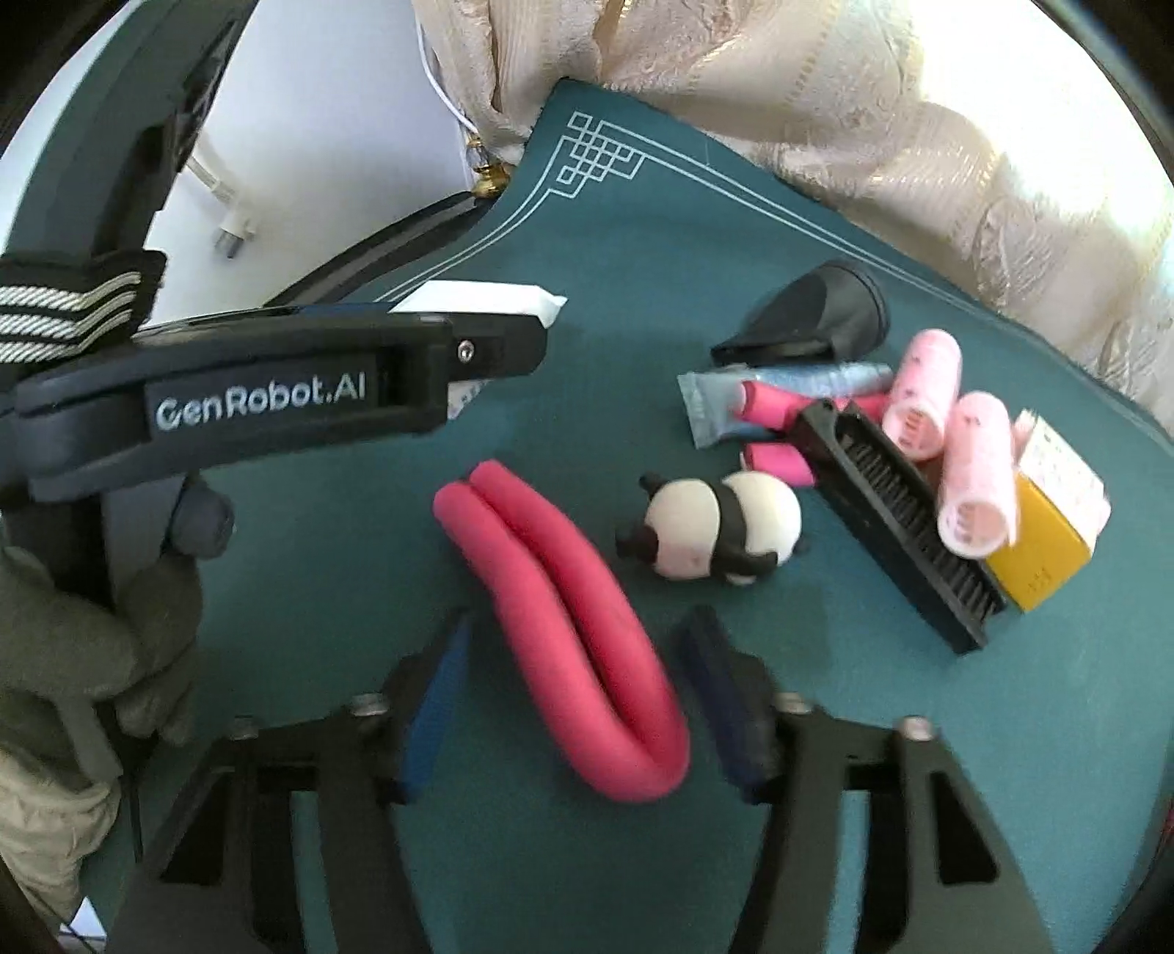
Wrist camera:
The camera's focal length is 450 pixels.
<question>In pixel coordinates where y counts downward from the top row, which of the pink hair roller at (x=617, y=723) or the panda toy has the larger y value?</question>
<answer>The pink hair roller</answer>
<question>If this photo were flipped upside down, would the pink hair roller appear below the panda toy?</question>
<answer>No</answer>
